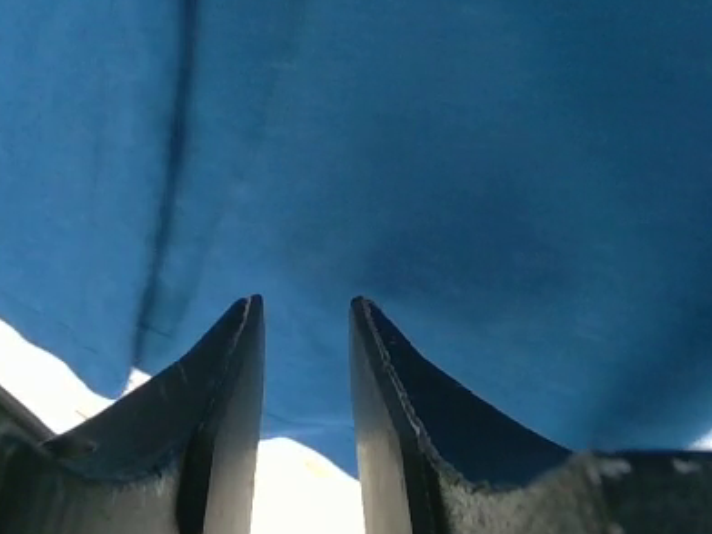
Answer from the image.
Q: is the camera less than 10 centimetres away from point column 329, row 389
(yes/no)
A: No.
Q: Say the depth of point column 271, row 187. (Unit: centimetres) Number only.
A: 14.8
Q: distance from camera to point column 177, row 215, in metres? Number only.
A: 0.163
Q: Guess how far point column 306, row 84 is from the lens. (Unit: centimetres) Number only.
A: 12.6
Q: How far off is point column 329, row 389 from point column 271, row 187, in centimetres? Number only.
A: 6.9
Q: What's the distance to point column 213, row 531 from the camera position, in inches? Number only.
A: 3.3
